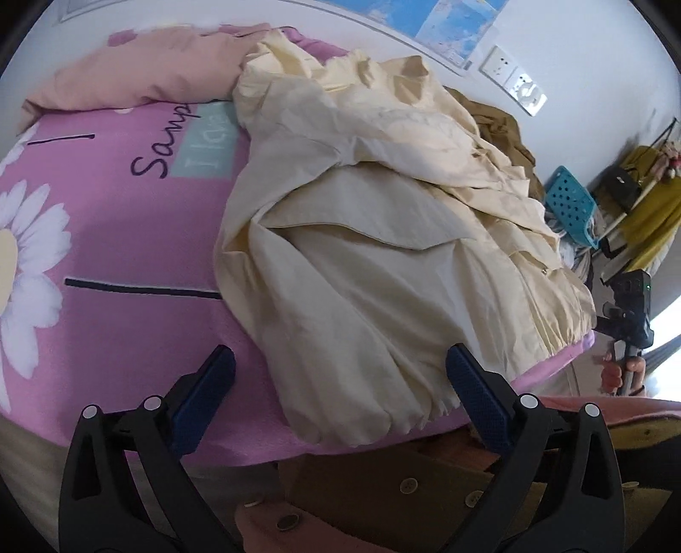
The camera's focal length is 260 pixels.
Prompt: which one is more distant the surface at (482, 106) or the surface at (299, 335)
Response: The surface at (482, 106).

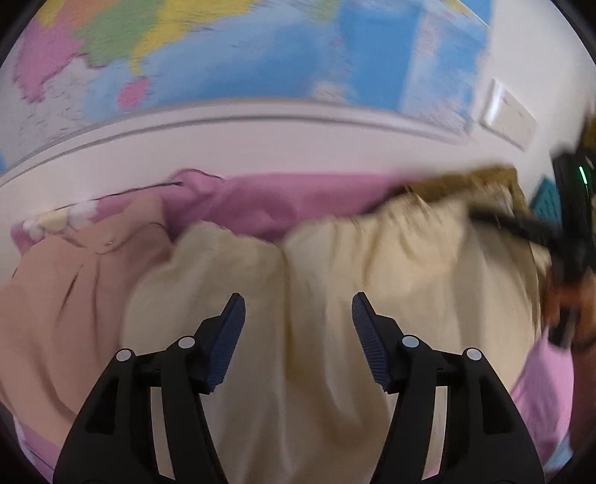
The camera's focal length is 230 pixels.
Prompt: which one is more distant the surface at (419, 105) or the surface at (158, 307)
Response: The surface at (419, 105).

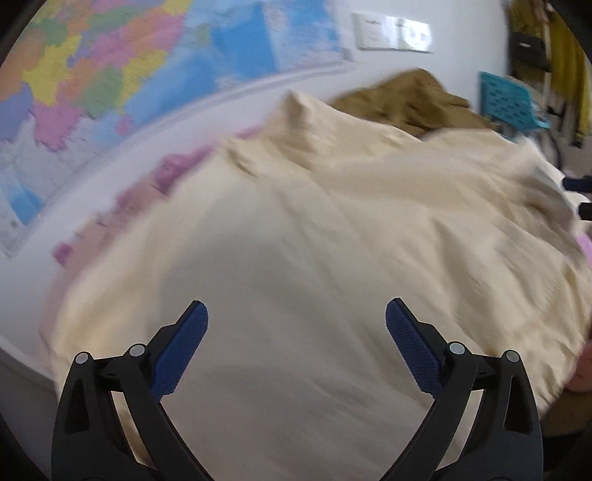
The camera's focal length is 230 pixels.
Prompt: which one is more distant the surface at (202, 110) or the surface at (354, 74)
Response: The surface at (354, 74).

